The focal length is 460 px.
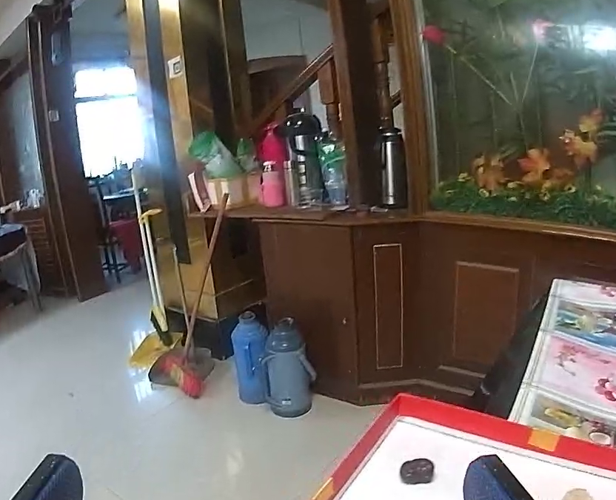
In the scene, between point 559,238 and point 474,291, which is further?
point 474,291

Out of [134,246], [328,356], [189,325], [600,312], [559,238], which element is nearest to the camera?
[600,312]

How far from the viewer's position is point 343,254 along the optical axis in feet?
5.202

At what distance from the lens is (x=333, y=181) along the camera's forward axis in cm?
177.8

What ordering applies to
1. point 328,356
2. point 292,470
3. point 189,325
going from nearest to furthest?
point 292,470
point 328,356
point 189,325

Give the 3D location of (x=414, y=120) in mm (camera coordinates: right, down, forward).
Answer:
(364, -452, 1502)

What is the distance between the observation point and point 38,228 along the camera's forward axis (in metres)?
3.388

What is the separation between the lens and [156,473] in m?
1.373

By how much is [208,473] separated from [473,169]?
1379mm

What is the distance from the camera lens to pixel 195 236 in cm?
209.3

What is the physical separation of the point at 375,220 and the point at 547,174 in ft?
1.995

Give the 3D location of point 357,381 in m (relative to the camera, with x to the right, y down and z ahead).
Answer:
(0.191, 0.494, 1.679)

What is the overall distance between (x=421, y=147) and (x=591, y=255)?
0.667m

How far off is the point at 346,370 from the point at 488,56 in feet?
4.117

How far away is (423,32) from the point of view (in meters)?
1.449

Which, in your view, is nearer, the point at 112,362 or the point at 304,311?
the point at 304,311

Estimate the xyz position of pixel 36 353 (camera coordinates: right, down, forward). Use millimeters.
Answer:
(-1675, 588, 2413)

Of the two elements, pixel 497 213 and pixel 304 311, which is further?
pixel 304 311

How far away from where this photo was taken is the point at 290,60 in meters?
4.963

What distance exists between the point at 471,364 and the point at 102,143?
4.223 metres

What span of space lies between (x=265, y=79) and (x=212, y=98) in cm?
318.8

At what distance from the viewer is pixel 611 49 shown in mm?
1088

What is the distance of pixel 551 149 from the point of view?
1.288 m
